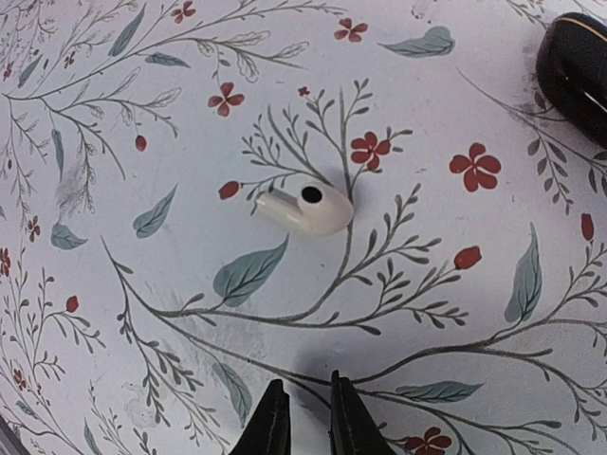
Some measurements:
### Let me know the depth of point (x=262, y=204). No need to be exact.
4 inches.

### Tell me: point (x=179, y=106) or point (x=321, y=227), which is nearer the camera?
Point (x=321, y=227).

### Looking at this photo, what's the depth of point (x=269, y=50)? No need to be exact.
4 inches.

### How far away does point (x=481, y=435) sit from the point where this was shot? No need to be exact.
3 inches.

